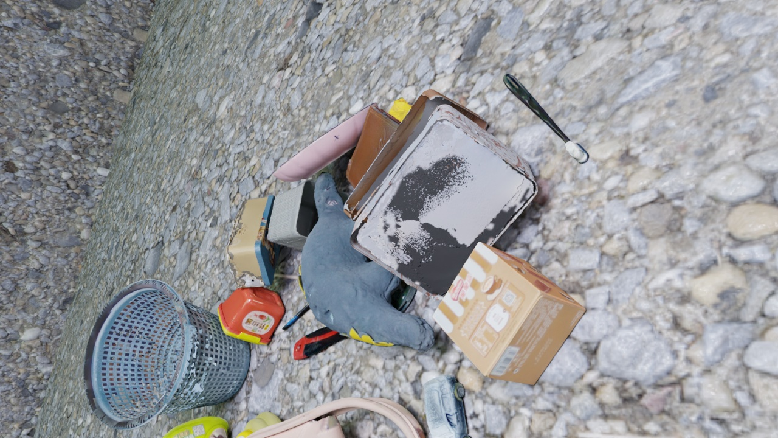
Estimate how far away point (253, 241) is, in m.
0.92
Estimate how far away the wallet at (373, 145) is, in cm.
76.1
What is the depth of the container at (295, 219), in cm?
88.7
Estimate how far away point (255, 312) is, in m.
0.90
